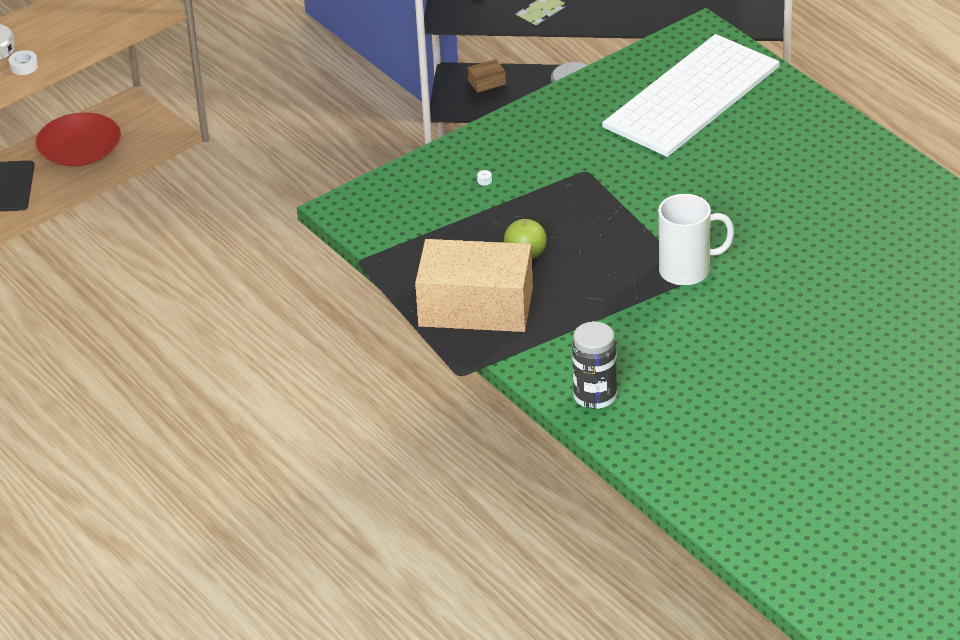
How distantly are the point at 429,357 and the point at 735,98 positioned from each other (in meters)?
0.897

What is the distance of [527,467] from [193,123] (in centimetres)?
122.0

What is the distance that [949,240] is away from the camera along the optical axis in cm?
456.9

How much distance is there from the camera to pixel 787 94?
15.966 feet

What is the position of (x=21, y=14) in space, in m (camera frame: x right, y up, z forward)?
(-0.883, 0.588, 5.803)

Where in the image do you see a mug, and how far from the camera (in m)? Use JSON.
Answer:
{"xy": [687, 238], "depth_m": 4.455}

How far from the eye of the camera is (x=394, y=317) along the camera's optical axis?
5.547m

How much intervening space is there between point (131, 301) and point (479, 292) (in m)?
1.369

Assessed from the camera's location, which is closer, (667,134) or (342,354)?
(667,134)

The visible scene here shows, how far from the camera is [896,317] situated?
4.439 m

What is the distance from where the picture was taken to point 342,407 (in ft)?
17.605

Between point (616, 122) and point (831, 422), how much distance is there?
757mm

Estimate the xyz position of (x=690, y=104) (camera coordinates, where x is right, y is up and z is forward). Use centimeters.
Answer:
(33.7, 34.5, 482.9)

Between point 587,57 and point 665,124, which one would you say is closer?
point 665,124

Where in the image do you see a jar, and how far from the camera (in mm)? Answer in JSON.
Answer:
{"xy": [594, 365], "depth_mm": 4254}

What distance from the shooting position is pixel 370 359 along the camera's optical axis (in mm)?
5461

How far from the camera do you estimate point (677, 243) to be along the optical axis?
446.4 cm

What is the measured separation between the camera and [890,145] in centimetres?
475.3

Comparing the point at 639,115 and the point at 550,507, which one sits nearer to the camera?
the point at 639,115
